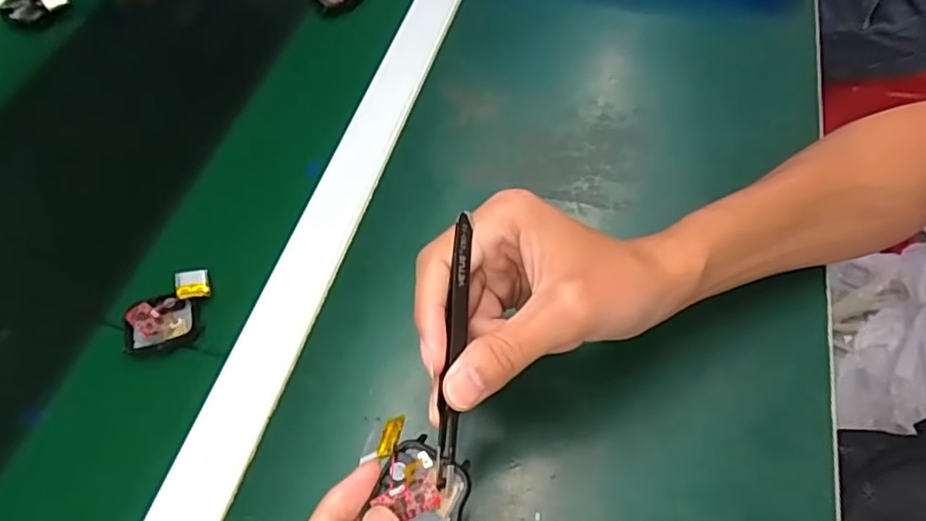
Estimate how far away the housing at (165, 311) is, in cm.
37.5
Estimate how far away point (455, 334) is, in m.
0.25
